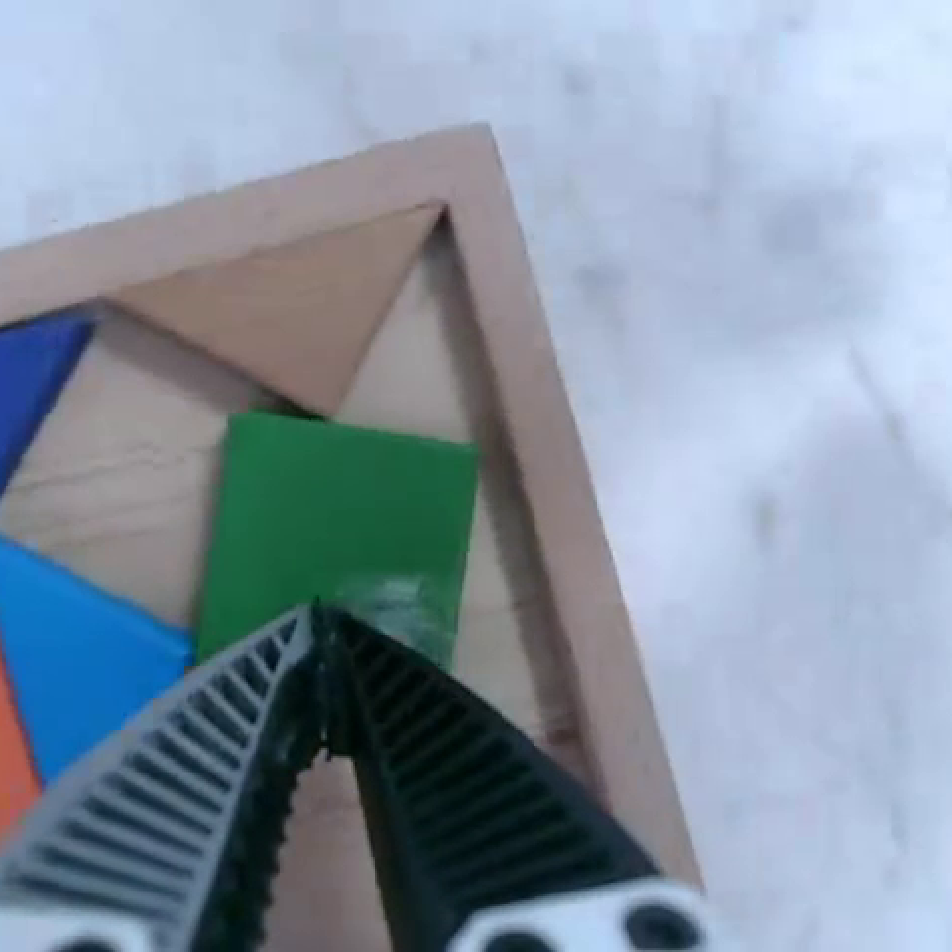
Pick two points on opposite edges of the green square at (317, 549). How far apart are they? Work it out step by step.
Real span ~ 3.3 cm
Edge pixels: (210, 533), (465, 573)
Apparent span = sqrt((465 - 210)**2 + (573 - 533)**2) = 258 px
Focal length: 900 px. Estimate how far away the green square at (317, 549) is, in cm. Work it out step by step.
Distance from the camera = focal length * real span / apparent span = 900 * 3.3 / 258 = 11.5 cm
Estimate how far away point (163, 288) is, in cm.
11.0
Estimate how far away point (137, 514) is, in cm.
11.8
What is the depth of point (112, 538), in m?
0.118
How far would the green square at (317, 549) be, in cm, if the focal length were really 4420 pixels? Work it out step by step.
Distance from the camera = focal length * real span / apparent span = 4420 * 3.3 / 258 = 56.5 cm
